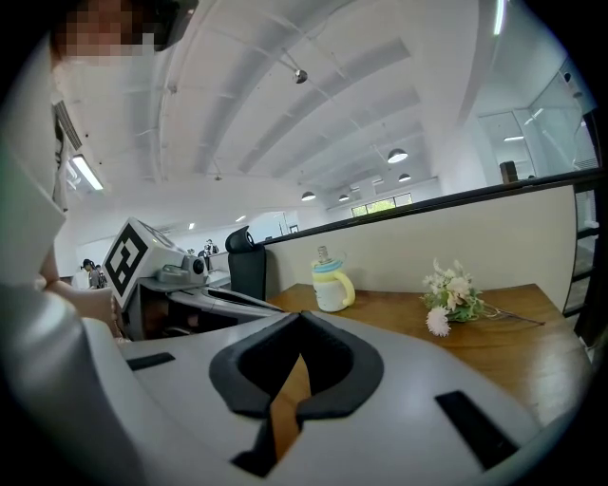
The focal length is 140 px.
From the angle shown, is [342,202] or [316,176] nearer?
[316,176]

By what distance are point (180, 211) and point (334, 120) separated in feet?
16.131

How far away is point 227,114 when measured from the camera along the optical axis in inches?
81.34

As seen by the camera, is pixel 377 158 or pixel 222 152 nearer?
pixel 222 152

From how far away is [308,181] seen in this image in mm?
5624

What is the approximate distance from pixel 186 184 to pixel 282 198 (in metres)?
3.264

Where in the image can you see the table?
(528,335)

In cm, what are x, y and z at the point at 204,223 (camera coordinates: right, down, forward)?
(-318.1, -50.8, 401.8)

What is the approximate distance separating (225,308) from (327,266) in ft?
1.199

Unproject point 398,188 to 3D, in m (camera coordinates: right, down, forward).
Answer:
(3.715, -2.027, 4.920)

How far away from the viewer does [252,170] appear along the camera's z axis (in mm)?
4336

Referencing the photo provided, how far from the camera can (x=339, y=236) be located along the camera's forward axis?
0.590 metres

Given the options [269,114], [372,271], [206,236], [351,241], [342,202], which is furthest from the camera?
[342,202]

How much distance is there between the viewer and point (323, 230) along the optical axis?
65.1 cm

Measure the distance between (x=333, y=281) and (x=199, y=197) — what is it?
4.852m

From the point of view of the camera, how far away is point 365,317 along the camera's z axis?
365 millimetres

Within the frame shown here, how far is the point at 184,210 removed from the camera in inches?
138.68

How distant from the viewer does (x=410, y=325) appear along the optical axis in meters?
0.272
